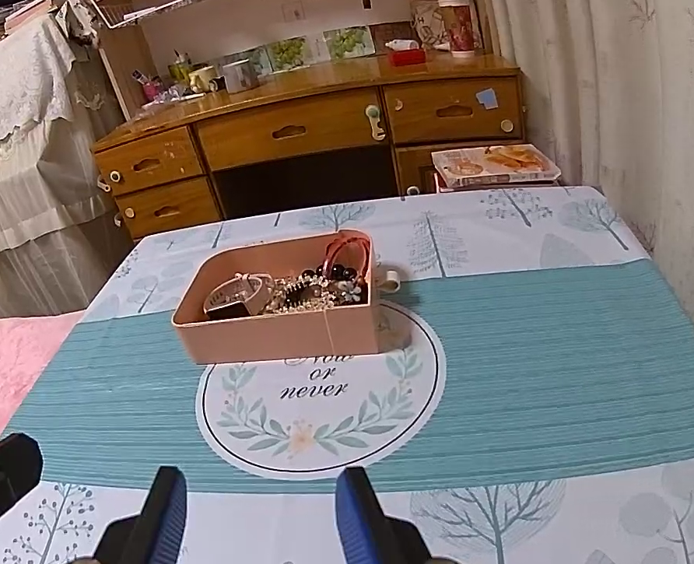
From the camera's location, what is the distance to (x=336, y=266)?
0.483 metres

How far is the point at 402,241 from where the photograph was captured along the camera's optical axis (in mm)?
535

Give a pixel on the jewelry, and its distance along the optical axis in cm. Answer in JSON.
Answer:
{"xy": [298, 291], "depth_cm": 45.8}

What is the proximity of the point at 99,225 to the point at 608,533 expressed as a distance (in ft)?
5.045

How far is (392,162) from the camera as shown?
121.5 centimetres

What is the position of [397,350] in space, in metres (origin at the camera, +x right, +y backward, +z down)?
(0.042, -0.387, 0.055)

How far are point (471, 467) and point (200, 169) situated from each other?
116.8 cm

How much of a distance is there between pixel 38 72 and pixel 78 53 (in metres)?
0.147

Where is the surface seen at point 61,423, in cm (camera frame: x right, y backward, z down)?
(-26.7, -37.6, 12.9)

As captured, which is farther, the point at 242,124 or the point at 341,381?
the point at 242,124

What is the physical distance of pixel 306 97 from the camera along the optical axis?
112.7 centimetres

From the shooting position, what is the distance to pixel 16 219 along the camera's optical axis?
4.138ft

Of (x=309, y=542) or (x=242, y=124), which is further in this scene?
(x=242, y=124)

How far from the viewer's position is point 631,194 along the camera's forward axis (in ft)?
2.089

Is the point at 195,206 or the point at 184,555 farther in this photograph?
the point at 195,206

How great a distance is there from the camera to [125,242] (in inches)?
58.38

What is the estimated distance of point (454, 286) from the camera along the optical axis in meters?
0.448

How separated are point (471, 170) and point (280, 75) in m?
0.826
